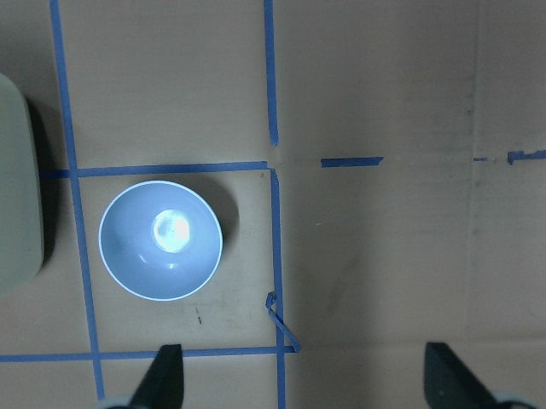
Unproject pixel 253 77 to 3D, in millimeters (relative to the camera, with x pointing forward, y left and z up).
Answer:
(454, 26, 145)

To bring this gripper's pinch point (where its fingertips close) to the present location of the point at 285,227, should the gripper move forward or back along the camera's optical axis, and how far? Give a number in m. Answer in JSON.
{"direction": "forward", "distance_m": 0.324}

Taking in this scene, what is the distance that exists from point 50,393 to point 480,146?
0.63 m

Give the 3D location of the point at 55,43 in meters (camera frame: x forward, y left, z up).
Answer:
(0.446, 0.251, 0.183)

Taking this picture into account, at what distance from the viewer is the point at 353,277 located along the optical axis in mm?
495

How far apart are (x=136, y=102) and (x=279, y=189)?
19.5 cm

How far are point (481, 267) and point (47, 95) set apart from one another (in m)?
0.56

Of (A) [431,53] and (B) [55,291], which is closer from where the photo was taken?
(A) [431,53]

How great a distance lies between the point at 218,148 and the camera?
468mm

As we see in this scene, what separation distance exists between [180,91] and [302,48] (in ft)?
0.49

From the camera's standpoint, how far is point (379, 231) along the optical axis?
0.48 m

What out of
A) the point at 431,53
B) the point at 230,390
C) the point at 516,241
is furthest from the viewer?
the point at 230,390

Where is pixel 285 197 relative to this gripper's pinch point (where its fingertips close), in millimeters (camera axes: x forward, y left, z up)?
(317, 1, 67)

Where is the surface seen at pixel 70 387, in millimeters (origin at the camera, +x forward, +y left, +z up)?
(519, 272, -242)

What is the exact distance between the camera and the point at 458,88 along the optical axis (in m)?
0.46

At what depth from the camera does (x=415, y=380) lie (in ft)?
1.70

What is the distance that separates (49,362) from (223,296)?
0.808ft

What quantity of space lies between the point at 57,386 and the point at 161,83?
1.367ft

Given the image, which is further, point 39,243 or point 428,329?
point 428,329

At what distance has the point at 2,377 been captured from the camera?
0.52m

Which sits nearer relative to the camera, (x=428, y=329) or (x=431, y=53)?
(x=431, y=53)

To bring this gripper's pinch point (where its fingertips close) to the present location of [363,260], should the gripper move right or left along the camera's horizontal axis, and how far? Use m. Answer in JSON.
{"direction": "right", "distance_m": 0.097}

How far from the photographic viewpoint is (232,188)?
18.77 inches

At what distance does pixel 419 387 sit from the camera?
0.52 meters

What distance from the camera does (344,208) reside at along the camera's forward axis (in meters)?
0.48

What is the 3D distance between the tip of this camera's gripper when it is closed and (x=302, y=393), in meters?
0.41

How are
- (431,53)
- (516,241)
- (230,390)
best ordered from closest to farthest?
(431,53)
(516,241)
(230,390)
